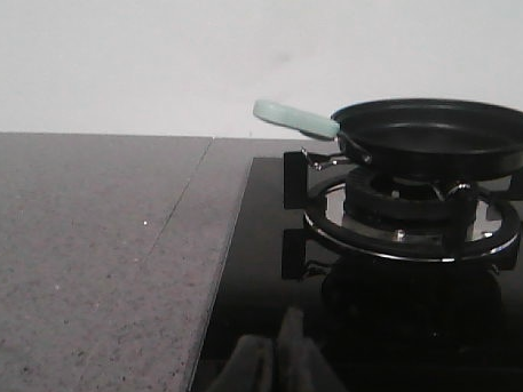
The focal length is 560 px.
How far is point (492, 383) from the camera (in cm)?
29.0
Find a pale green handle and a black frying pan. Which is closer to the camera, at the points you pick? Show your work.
Pale green handle: at (321, 126), depth ≈ 37.9 cm
Black frying pan: at (433, 140), depth ≈ 50.1 cm
Compare the depths: 37.9 < 50.1
Closer: pale green handle
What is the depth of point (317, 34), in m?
0.679
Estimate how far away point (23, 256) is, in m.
0.420
